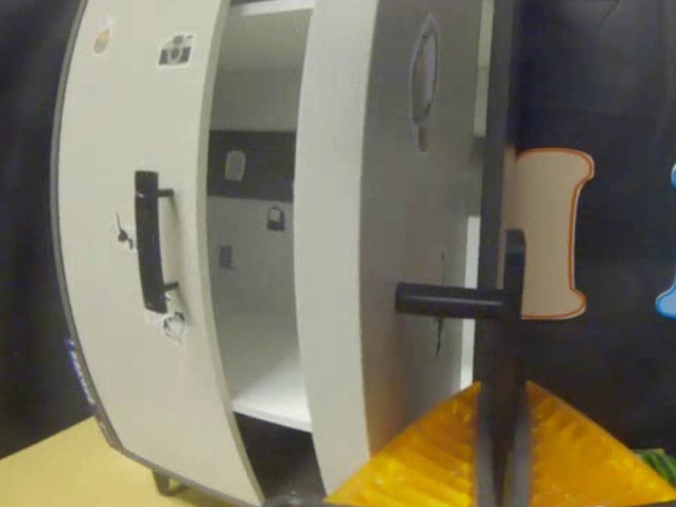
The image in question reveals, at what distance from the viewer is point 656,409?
2.245ft

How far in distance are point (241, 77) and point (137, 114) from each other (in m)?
0.356

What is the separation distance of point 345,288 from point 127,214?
1.436 ft

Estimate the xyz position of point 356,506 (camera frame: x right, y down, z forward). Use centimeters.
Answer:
(-0.2, 5.7, 8.0)

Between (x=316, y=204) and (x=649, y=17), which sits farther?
(x=649, y=17)

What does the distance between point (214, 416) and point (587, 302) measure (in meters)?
0.607

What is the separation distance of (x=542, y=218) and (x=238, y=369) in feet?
1.720

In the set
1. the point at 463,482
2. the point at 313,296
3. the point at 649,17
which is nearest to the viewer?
the point at 463,482

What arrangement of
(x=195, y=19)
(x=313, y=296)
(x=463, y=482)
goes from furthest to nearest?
(x=195, y=19)
(x=313, y=296)
(x=463, y=482)

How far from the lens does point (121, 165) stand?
46.3cm

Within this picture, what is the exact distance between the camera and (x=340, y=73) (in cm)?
9.8

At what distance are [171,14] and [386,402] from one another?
47.0cm

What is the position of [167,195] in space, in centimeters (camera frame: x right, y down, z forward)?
(-17.3, -5.7, 43.1)

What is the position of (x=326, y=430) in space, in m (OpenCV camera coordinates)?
(-0.007, 0.055, 0.120)

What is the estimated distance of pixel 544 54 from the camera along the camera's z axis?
1.950ft

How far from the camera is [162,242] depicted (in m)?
0.457

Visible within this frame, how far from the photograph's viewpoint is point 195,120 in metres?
0.409

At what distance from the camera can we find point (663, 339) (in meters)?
0.637

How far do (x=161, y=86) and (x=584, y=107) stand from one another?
591 mm

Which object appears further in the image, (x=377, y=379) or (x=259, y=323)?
(x=259, y=323)

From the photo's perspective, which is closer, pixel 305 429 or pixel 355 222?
pixel 355 222

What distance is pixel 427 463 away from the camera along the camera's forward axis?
10.1 centimetres

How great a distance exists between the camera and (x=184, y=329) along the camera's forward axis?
0.478 meters
